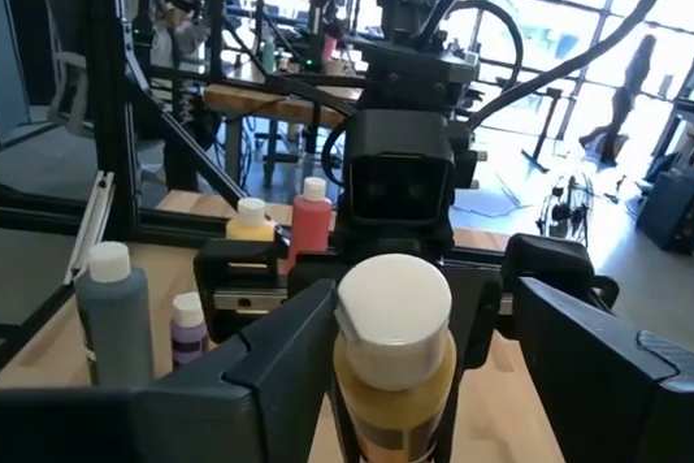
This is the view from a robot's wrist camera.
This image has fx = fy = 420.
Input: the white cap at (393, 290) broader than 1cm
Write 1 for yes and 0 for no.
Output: 1
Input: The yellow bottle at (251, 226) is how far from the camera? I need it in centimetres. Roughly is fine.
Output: 44
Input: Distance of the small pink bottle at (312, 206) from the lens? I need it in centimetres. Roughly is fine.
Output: 52
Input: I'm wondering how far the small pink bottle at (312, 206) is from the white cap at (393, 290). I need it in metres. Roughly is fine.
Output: 0.44
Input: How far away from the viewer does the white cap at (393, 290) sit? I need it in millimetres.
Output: 97
